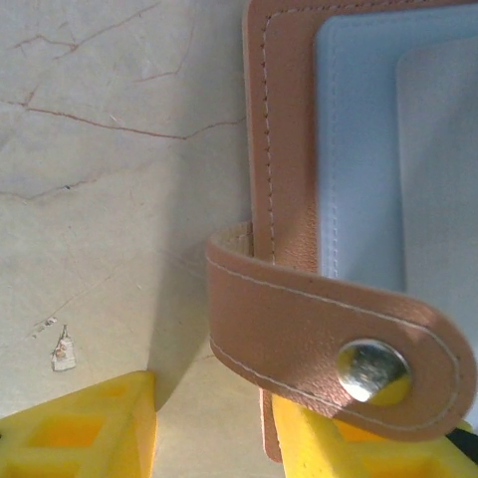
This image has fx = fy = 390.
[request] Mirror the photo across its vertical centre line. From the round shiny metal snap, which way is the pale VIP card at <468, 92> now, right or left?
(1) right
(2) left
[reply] (2) left
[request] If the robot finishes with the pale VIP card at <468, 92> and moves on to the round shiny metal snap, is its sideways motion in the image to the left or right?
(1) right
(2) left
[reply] (2) left
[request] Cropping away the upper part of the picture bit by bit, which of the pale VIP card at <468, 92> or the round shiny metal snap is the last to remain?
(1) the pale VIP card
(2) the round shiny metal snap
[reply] (2) the round shiny metal snap
